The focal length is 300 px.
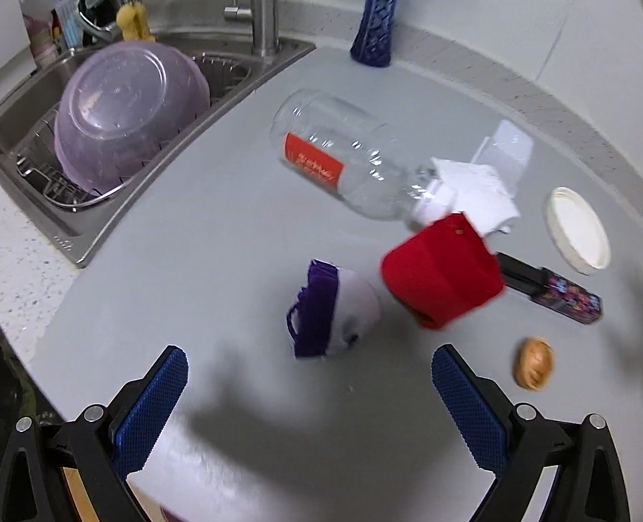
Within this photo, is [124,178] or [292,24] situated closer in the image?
[124,178]

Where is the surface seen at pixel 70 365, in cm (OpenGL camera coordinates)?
(-16.2, -6.7, -13.0)

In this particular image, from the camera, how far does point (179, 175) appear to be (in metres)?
0.206

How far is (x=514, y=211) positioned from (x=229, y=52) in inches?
16.03

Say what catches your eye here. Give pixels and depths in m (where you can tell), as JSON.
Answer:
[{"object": "walnut shell", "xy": [532, 364], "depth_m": 0.152}, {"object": "black patterned tube", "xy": [552, 293], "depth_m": 0.167}, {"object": "red pouch", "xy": [444, 274], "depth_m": 0.129}, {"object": "clear bottle", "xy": [345, 159]}, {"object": "sink", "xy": [43, 87]}, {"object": "purple-and-white wad", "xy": [331, 310], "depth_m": 0.134}]

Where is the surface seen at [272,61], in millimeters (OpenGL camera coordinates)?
(-60, 257, -312)

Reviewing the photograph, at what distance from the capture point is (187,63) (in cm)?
26.4

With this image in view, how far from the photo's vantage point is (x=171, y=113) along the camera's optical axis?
0.235 m

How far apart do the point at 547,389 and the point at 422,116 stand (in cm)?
27.9

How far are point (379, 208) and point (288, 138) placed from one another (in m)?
0.076

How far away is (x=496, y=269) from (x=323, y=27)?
42.1 cm

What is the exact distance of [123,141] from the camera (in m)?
0.217

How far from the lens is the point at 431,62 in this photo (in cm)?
32.9

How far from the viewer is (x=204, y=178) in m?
0.206

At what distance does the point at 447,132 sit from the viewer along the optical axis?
0.265 meters

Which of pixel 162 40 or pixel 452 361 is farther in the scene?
pixel 162 40

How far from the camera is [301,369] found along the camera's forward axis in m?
0.151

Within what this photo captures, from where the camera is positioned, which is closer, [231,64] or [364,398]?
[364,398]
